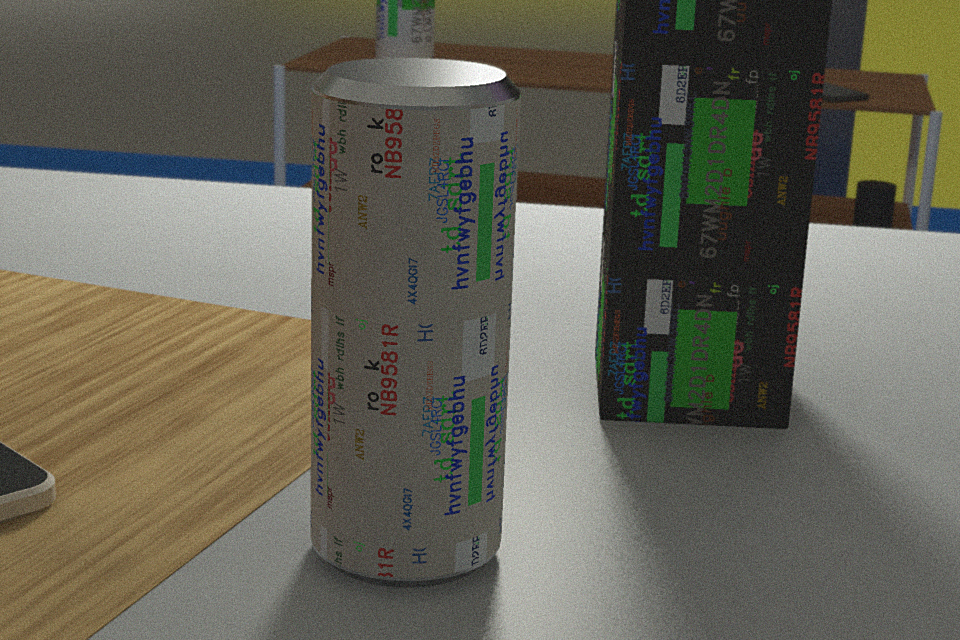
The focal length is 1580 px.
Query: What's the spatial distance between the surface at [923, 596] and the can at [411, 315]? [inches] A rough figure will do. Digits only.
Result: 6
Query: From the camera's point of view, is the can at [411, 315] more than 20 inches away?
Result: Nope.
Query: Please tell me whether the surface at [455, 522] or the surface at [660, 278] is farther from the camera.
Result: surface at [660, 278]
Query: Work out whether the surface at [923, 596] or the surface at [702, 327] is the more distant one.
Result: surface at [702, 327]
